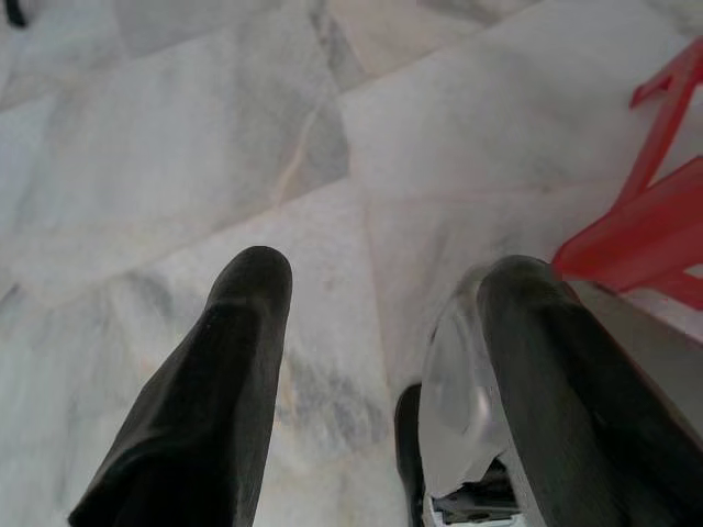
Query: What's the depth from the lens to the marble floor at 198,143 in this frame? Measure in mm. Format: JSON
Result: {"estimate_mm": 633}
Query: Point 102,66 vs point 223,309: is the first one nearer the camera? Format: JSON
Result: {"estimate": false}
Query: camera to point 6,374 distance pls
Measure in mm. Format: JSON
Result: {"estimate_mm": 557}
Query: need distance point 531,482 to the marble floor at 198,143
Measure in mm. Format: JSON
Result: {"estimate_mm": 647}
